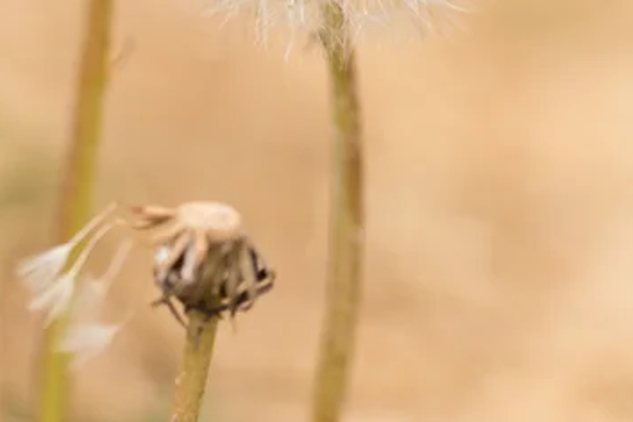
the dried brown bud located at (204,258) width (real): 0.016 m
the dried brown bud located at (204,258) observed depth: 0.244 m
